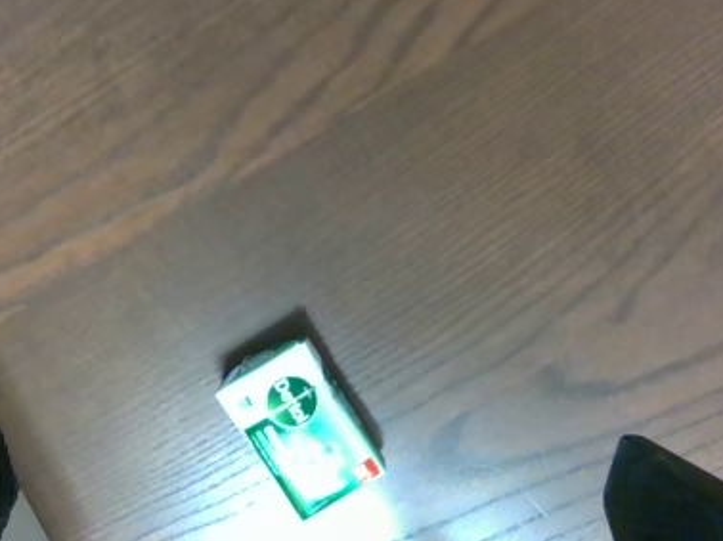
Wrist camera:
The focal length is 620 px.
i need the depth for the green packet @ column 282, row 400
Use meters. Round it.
~0.33 meters.
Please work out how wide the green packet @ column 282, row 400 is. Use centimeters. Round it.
~5 centimeters.
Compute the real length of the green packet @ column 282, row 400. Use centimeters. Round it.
~9 centimeters.
